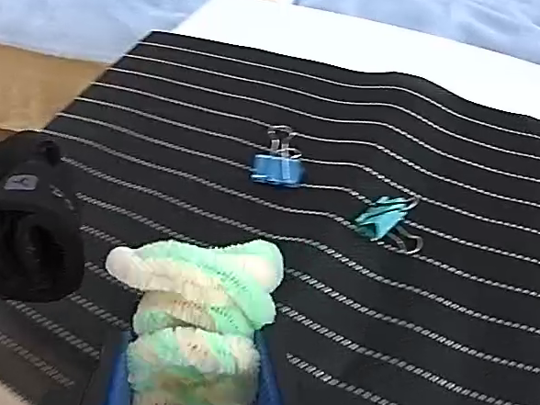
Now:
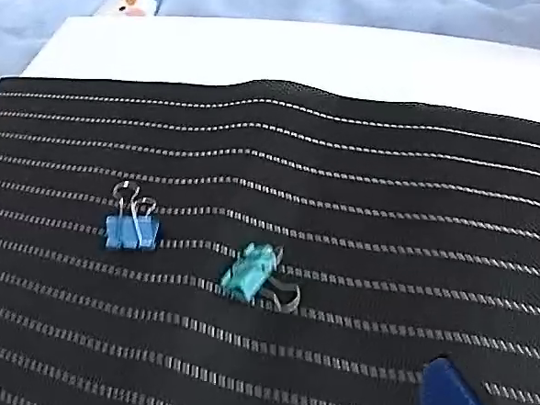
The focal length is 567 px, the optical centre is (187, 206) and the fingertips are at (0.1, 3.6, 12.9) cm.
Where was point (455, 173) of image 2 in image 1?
out of view
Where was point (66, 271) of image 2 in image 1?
[214, 194]
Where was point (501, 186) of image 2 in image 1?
out of view
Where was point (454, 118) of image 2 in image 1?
out of view
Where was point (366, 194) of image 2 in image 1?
[482, 178]
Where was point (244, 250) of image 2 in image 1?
[378, 199]
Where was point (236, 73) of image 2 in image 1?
[375, 65]
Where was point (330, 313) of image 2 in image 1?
[444, 263]
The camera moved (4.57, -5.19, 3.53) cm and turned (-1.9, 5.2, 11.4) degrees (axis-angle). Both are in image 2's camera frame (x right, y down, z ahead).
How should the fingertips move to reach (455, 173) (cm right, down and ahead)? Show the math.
In image 1: out of view, so can't triangulate
Depth ≈ 26.7 cm
Right of the camera ≈ 13.7 cm
Down from the camera ≈ -1.7 cm
Offset = (right, down, depth) − fingertips = (13.7, -1.7, 26.7) − (0.1, 3.6, 12.9) = (13.6, -5.3, 13.8) cm
Between the fingers? no
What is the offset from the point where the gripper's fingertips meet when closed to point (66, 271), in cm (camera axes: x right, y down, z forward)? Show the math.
In image 1: (214, 194)
Lens distortion: small
Without the rotation = (214, 194) rotated by (1.9, -5.2, -11.4) degrees = (158, 175)
Parallax in y = 175 − 271 = -96 px
Pixels from centre = 175 − 206 = -31 px
Depth = (focal length × move down − pixels from centre × move ahead) / parallax = (567 × (-5.19) − (-31) × 3.53) / (-96) = (-2942.73 − (-109.43)) / (-96) = -2833.3 / (-96) = 29.5 cm
Right of the camera ≈ -6.4 cm
Down from the camera ≈ 3.5 cm
Offset = (right, down, depth) − fingertips = (-6.4, 3.5, 29.5) − (0.1, 3.6, 12.9) = (-6.5, -0.1, 16.6) cm
Between the fingers? no
